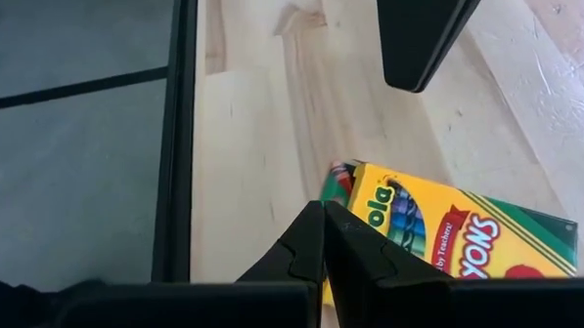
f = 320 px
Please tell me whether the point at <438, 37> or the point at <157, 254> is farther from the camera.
the point at <157, 254>
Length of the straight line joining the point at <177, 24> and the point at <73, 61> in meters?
approx. 1.583 m
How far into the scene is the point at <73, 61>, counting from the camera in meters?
approx. 1.484 m
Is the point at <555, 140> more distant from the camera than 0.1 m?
yes
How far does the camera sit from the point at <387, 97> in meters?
approx. 0.193 m
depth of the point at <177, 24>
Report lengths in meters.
approx. 0.249 m
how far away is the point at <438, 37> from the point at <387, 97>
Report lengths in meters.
approx. 0.094 m
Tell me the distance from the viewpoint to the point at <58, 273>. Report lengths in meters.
approx. 1.036 m
